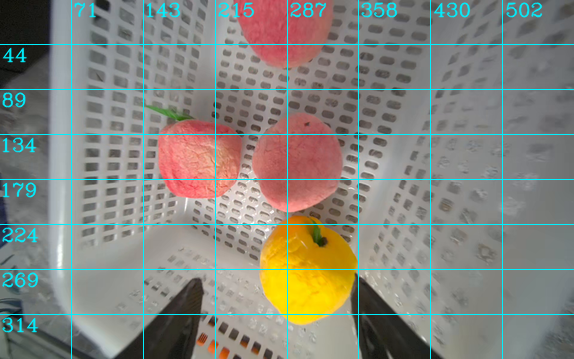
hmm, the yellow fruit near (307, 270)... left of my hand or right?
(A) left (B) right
(B) right
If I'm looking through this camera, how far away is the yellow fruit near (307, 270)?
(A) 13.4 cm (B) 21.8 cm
(A) 13.4 cm
